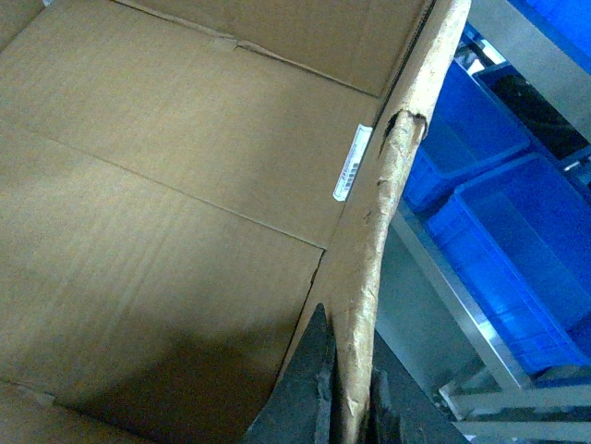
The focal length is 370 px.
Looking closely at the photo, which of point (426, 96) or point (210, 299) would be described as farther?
point (210, 299)

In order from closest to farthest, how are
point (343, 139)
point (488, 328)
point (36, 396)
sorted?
point (36, 396)
point (343, 139)
point (488, 328)

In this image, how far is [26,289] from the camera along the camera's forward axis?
0.780 ft

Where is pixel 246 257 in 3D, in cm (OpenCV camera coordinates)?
(-4.0, 2.0, 26.1)

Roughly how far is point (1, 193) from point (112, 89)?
0.372ft

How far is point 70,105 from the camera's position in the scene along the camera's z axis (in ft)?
0.948

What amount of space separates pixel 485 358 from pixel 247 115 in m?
0.752

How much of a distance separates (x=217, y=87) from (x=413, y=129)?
25.7 centimetres

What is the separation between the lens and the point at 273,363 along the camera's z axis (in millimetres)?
241

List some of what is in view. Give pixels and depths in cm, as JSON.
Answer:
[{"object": "silver metal rack", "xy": [462, 315], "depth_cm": 81.0}]

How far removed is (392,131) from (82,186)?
0.830 ft

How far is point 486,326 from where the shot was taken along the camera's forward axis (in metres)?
0.794

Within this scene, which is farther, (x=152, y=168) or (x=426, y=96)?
(x=152, y=168)

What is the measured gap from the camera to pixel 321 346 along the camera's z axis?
0.078 meters

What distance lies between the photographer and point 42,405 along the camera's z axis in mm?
215

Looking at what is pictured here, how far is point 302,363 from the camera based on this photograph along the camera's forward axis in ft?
0.239

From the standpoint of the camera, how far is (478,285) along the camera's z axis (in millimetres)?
803

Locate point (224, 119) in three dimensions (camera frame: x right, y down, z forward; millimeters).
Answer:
(-63, -89, 299)
